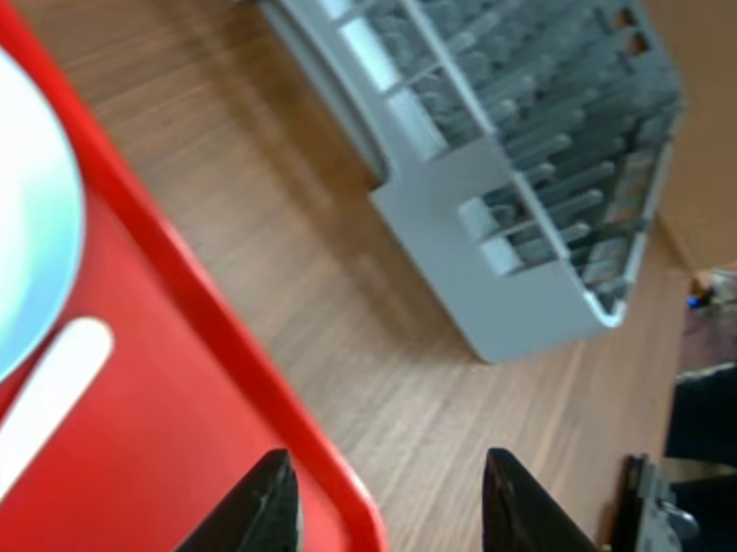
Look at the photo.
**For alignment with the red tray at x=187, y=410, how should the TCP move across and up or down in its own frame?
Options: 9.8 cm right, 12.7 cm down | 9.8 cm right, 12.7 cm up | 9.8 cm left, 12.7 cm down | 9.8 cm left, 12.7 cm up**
9.8 cm left, 12.7 cm down

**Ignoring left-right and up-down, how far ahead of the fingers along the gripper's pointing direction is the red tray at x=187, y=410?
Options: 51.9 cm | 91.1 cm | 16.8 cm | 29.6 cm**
16.8 cm

